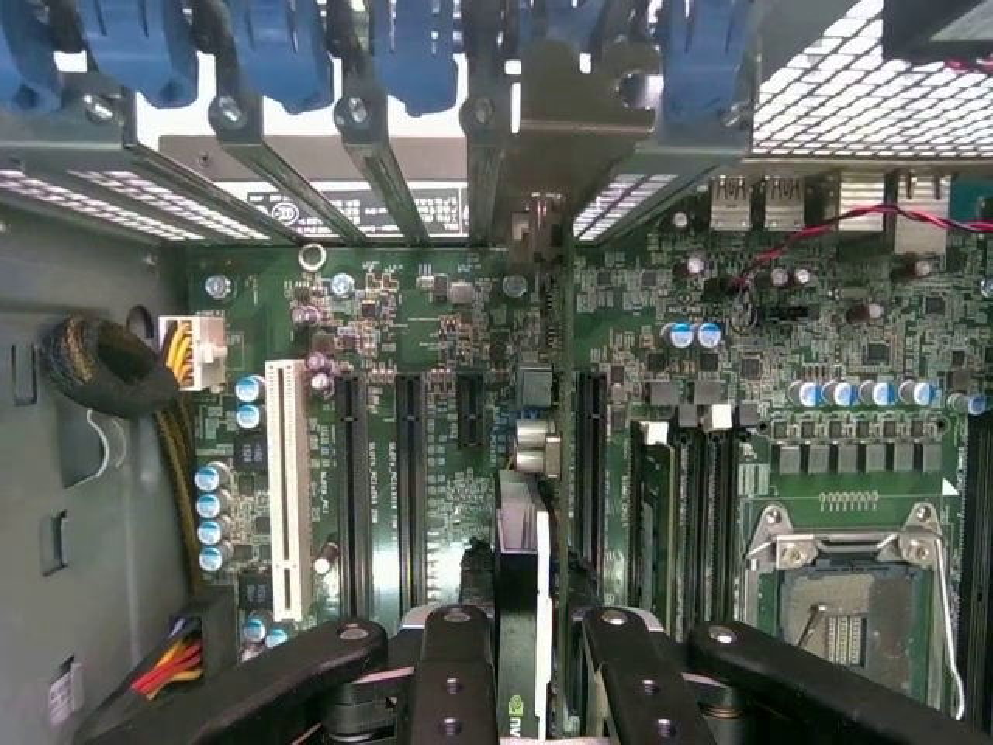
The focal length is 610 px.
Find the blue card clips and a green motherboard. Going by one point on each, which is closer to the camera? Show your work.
Blue card clips: at (281, 47), depth ≈ 8.3 cm
Green motherboard: at (807, 390), depth ≈ 20.8 cm
Depths: 8.3 < 20.8
Closer: blue card clips
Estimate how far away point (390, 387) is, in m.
0.210
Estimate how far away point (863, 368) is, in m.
0.216
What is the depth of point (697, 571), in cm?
21.7
